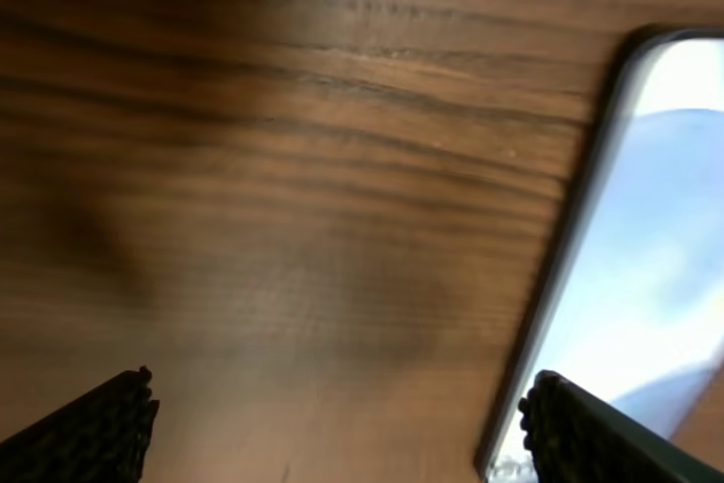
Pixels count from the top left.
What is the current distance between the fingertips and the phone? 11.5 centimeters
